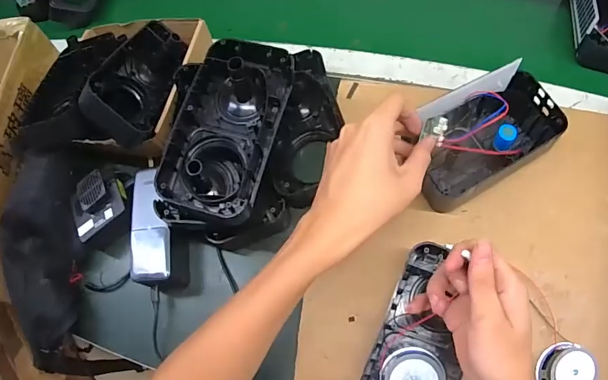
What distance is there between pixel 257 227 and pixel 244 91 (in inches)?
5.62

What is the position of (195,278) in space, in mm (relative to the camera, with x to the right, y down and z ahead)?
(-132, 102, 485)

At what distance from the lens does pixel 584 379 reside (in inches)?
12.49

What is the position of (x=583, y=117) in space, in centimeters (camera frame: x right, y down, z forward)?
(35.4, -9.6, 45.1)

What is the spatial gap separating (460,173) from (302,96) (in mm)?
214

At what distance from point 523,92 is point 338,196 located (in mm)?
284

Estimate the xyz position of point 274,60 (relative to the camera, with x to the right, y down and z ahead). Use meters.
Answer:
(-0.036, -0.136, 0.438)

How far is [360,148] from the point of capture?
1.028 ft

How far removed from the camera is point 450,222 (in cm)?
43.2

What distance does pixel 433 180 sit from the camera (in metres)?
0.446

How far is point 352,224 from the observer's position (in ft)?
0.994

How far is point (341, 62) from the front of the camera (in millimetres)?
534

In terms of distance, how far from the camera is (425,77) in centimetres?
51.2

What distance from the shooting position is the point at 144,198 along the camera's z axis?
45.6cm

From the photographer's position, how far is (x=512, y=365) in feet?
0.829
